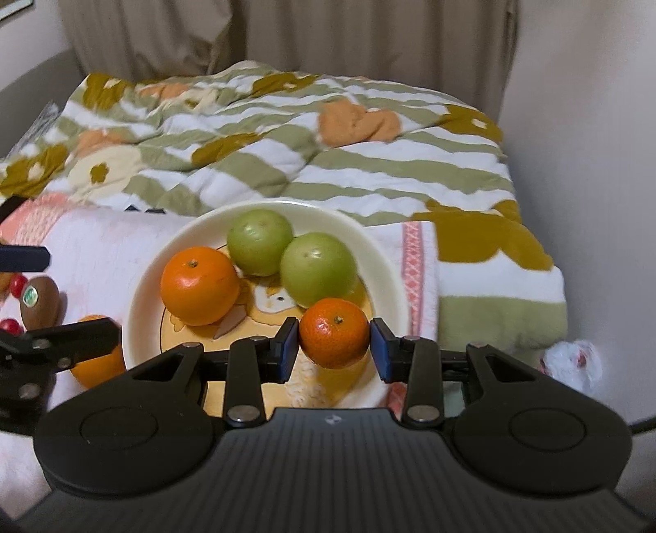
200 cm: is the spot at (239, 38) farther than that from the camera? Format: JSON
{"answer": false}

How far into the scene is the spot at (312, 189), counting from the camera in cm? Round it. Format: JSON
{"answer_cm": 62}

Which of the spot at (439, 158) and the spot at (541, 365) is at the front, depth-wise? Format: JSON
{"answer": "spot at (541, 365)"}

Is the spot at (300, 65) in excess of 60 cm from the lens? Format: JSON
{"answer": true}

